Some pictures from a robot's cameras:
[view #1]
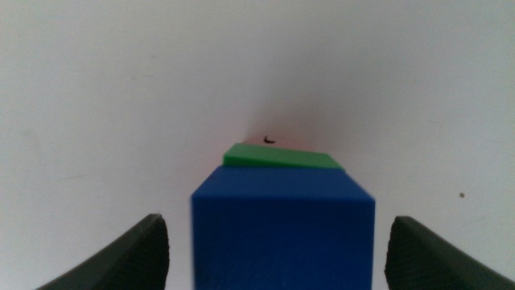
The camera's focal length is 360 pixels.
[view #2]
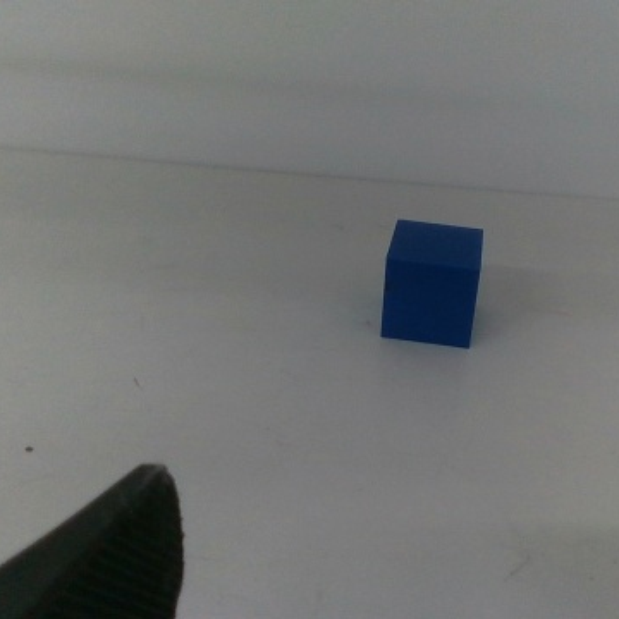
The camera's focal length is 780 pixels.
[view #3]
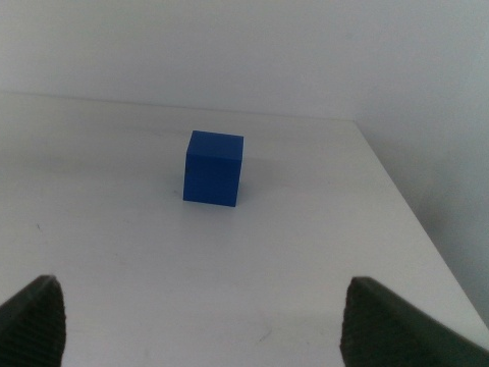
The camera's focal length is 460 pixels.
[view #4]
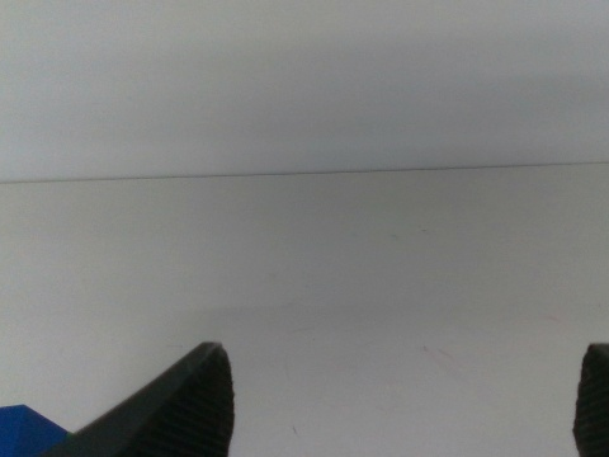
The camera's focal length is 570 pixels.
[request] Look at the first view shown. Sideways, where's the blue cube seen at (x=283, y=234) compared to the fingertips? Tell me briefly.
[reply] Approximately 0.2 cm to the right.
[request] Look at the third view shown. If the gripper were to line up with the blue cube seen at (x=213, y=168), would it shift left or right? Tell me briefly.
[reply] Right, I think.
